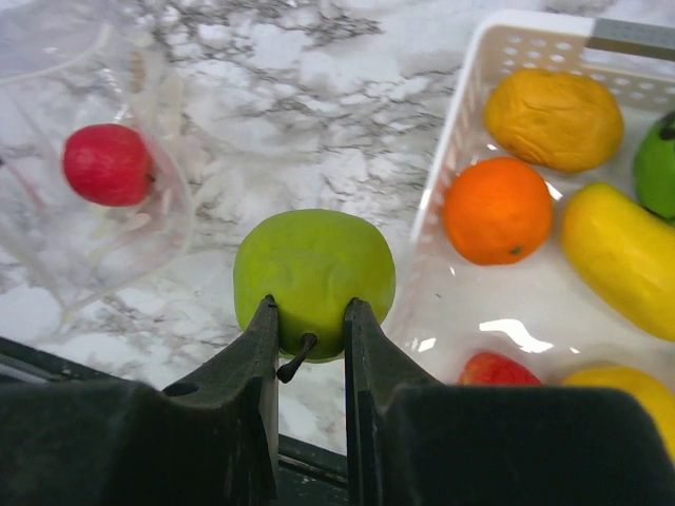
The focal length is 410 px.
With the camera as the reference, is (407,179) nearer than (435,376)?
No

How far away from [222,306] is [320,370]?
0.381 feet

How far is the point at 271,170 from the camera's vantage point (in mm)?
387

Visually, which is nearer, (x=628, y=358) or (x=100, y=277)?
(x=628, y=358)

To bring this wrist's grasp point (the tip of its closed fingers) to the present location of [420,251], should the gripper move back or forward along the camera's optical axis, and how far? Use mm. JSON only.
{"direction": "forward", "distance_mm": 146}

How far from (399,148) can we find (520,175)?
0.12m

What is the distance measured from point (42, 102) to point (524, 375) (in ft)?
1.85

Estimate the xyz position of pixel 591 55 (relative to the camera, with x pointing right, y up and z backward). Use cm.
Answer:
(15.6, 12.6, -25.5)

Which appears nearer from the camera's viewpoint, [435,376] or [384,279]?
[435,376]

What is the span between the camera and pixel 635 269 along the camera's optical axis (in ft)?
0.84

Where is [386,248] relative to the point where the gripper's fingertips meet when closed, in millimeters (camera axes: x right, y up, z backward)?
(25, 23, -29)

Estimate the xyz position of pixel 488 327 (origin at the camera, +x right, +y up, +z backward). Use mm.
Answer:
(120, -58, -333)

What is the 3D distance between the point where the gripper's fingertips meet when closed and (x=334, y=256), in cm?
2.0

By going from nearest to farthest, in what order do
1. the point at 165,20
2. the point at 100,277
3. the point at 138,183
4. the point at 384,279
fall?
the point at 384,279 < the point at 138,183 < the point at 165,20 < the point at 100,277

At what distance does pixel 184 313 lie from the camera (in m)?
0.42

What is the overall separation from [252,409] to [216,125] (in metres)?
0.37

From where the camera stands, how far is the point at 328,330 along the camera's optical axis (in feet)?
0.45

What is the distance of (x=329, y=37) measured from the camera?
0.37 metres

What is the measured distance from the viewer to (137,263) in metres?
0.43

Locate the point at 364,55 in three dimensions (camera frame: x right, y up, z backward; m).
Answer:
(0.020, 0.174, -0.357)

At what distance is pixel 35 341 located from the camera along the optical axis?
1.589ft

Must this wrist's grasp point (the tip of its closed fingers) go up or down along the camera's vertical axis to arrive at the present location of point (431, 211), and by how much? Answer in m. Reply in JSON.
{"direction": "up", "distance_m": 0.050}

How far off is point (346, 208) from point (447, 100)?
0.12 meters

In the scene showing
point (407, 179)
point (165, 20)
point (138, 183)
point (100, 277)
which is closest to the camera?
point (407, 179)

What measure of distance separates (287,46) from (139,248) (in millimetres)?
252

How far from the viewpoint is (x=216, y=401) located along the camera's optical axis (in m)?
0.07

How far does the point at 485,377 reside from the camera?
289mm
